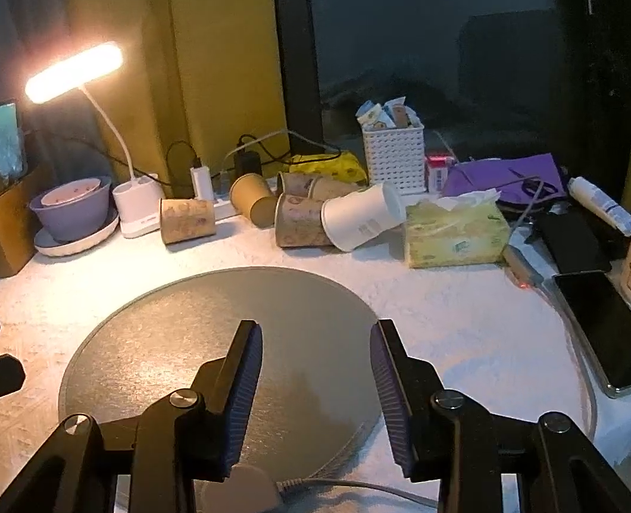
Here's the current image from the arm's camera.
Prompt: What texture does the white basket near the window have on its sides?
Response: The sides of the basket have a perforated, lattice-like texture.

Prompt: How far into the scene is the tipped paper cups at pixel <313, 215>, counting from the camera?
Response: 0.453 metres

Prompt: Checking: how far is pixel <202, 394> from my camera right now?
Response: 0.086 metres

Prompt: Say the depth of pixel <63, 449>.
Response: 0.055 metres

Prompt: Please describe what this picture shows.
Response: Two black gripper fingers extend over a table with a pale covering, on which there are a round grey mat, several paper cups, a lit lamp, stacked bowls, a tissue pack, a phone and assorted cables.

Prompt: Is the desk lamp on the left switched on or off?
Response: Switched on.

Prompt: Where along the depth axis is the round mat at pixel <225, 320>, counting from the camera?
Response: 0.365 metres

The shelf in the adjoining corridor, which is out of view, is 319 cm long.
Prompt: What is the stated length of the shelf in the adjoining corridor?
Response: The stated length of the shelf is 319 cm.

